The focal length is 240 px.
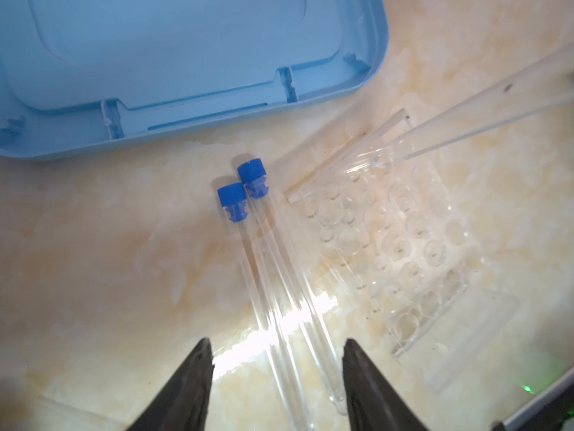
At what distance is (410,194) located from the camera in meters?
0.177

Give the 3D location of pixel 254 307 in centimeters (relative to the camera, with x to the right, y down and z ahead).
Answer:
(-2.1, 5.4, 15.2)

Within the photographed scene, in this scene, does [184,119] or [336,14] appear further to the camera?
[336,14]

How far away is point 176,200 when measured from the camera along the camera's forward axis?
143mm

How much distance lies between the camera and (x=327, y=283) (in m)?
0.163

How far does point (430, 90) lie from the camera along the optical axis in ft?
0.598

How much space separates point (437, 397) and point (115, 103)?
10.97 inches

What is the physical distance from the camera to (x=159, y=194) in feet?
0.461

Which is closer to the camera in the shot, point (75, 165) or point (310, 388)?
point (75, 165)

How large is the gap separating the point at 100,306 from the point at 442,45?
283 mm

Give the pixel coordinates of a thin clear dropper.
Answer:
(480, 107)

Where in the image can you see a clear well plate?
[406,254]

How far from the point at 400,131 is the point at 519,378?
0.200 metres

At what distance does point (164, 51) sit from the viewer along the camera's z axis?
0.450 feet

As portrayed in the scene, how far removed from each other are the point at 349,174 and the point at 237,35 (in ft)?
0.356

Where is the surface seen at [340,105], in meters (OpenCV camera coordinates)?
(0.036, -0.070, 0.167)

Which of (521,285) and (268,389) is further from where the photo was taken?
(521,285)

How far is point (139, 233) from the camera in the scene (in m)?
0.138

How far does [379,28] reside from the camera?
0.160m
